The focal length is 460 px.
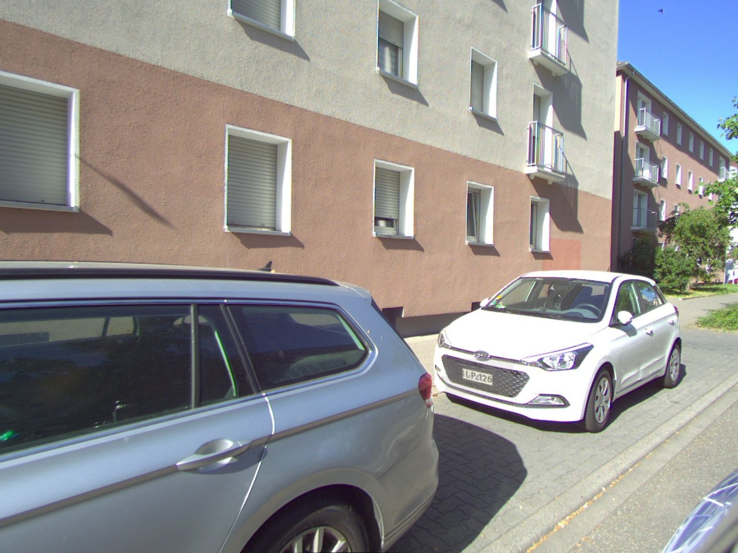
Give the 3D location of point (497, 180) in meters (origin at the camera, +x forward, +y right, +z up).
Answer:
(10.84, 3.00, 2.16)

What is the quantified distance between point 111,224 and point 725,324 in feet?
49.4

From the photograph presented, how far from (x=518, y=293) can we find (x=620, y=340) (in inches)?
48.2

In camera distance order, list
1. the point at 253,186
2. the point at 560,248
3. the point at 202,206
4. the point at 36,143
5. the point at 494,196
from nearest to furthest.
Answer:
the point at 36,143
the point at 202,206
the point at 253,186
the point at 494,196
the point at 560,248

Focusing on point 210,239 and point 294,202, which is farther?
point 294,202

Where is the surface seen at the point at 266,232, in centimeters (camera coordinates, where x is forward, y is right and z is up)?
(671, -152, 63)

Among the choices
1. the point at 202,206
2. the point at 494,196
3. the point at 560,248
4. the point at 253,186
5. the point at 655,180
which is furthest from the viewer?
the point at 655,180

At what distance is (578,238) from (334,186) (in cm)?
941

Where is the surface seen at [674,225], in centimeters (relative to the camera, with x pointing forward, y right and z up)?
(2848, 1848, 297)

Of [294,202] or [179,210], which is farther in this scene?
[294,202]

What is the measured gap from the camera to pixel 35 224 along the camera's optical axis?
15.6 feet

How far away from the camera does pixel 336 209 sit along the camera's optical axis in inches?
298

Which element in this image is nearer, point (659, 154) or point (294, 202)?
point (294, 202)

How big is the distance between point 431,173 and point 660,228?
2581 cm

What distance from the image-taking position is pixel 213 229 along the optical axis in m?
6.10

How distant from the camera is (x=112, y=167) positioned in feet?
17.2

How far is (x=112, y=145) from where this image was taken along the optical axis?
5.22 meters

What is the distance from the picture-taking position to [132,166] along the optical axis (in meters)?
5.39

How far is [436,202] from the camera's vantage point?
9299 millimetres

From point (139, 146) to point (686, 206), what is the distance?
3909 centimetres

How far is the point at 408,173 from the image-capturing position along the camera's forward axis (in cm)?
894

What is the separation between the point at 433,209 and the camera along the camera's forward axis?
30.4ft

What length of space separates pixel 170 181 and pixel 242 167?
4.27 ft
